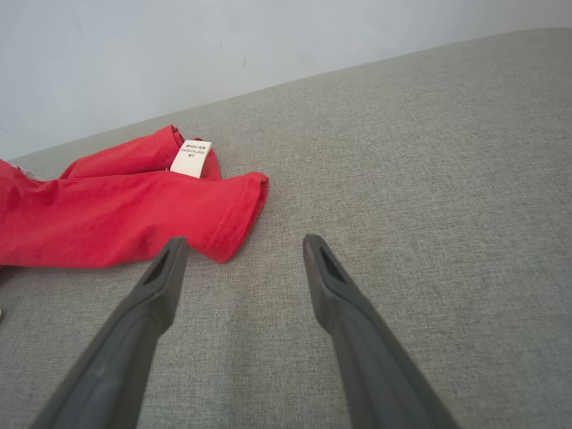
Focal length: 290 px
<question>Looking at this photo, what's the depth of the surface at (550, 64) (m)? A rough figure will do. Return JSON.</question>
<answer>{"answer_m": 0.28}</answer>
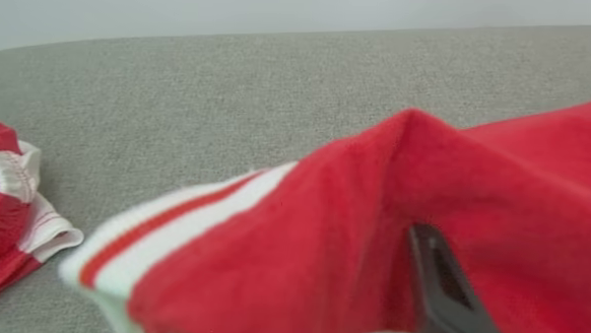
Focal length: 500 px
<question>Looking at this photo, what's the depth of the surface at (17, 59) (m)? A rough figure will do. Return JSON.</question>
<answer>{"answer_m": 0.36}</answer>
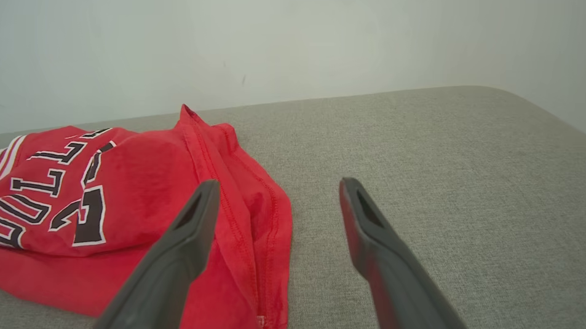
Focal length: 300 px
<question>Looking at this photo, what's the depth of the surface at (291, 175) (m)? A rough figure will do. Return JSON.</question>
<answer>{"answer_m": 0.29}</answer>
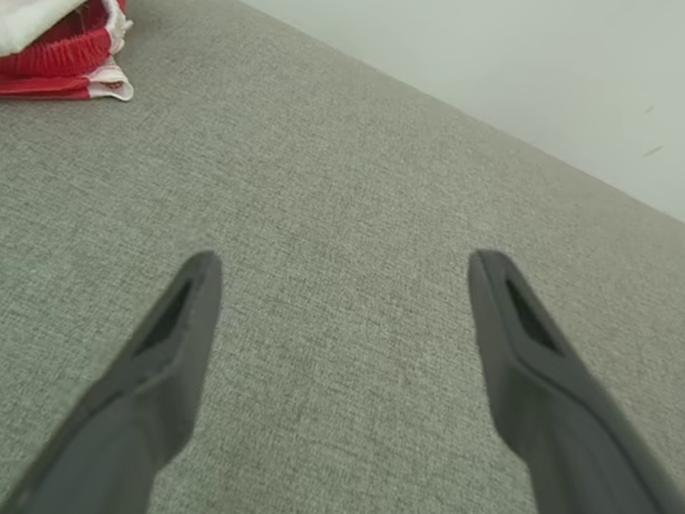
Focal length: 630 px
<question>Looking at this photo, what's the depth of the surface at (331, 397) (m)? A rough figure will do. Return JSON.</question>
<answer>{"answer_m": 0.21}</answer>
